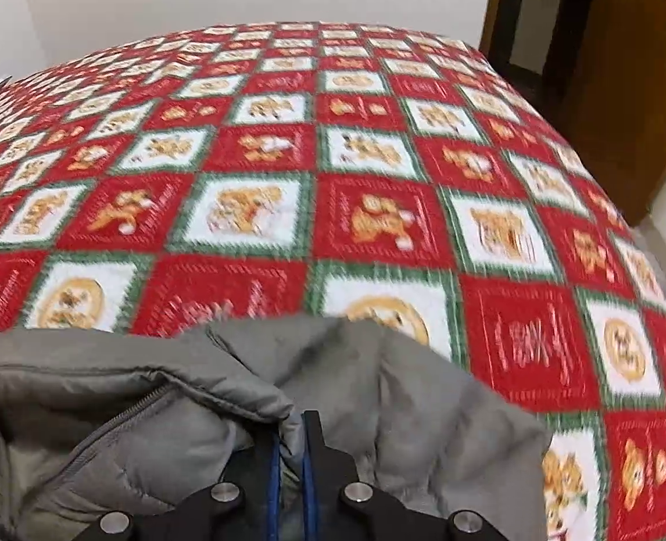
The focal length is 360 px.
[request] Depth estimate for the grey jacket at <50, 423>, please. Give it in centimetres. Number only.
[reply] 10.5
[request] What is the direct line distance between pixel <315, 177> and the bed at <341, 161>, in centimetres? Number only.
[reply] 3.3
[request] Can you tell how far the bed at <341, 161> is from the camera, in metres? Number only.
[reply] 0.284
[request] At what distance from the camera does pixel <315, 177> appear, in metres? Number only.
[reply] 0.265
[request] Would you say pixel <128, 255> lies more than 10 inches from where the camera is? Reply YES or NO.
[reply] NO
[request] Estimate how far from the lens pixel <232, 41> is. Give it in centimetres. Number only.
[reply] 60.8
